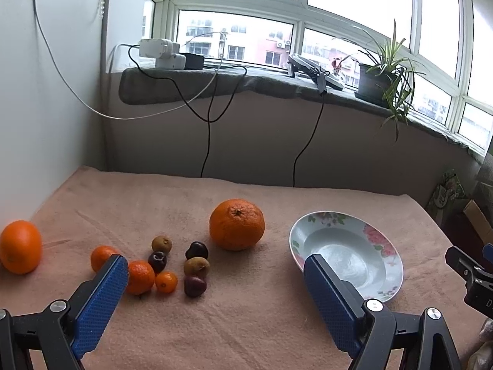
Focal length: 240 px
Prompt: If the dark red fruit at 157,259 were moved to the other side of the large orange at 236,222, which way would it travel in the picture, left or right?
Response: right

Prompt: From which side of the photo should a sideways-moving cover start so that the large orange at 236,222 stays visible longer than the dark red fruit at 157,259, left or right?
Response: left

